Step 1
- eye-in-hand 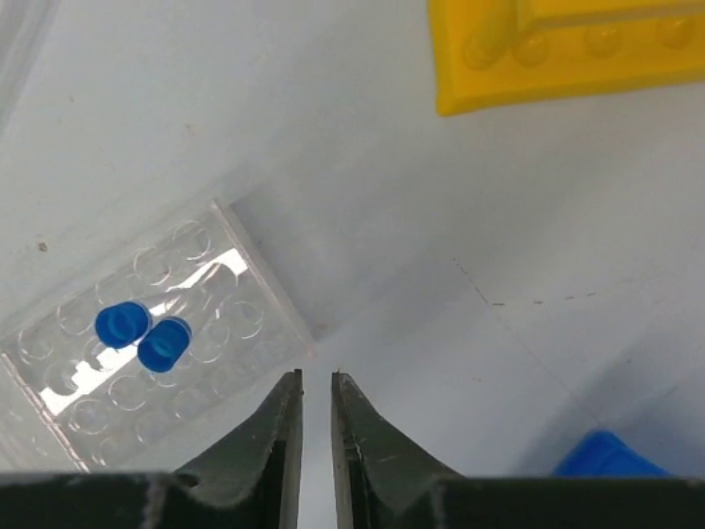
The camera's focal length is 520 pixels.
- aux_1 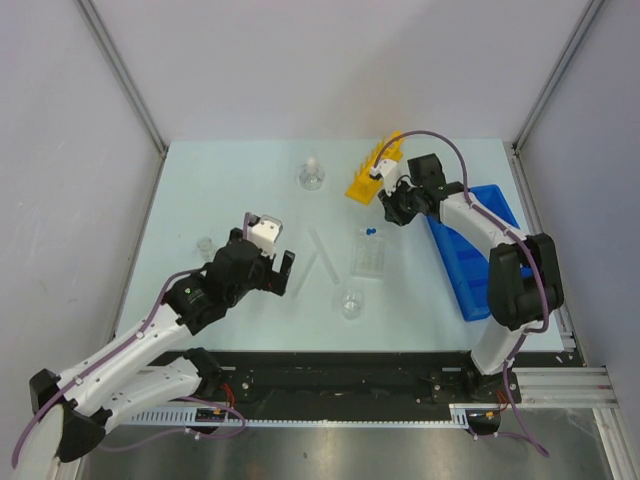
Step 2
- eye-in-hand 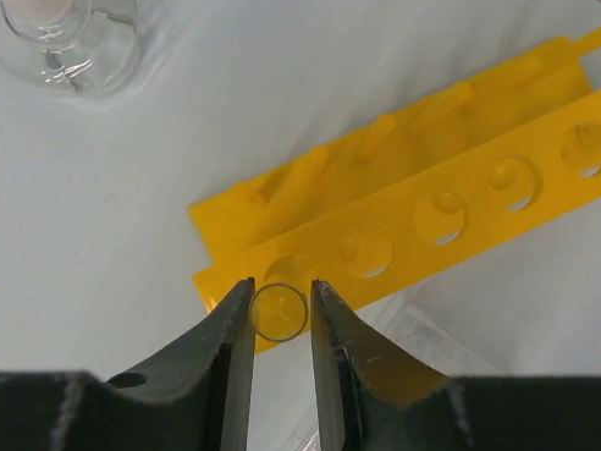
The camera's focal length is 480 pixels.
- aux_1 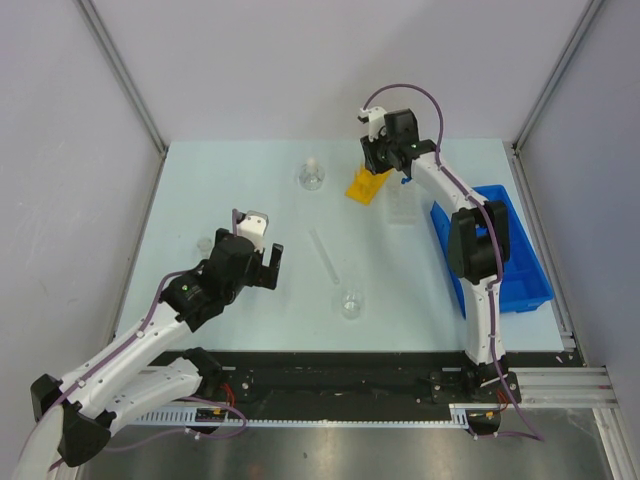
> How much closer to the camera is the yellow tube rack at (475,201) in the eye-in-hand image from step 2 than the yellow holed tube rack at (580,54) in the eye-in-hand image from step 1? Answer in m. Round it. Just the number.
0.04
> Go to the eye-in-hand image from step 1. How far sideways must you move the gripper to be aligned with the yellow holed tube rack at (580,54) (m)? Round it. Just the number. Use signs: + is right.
+0.11
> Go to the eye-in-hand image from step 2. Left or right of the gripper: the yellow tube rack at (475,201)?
right
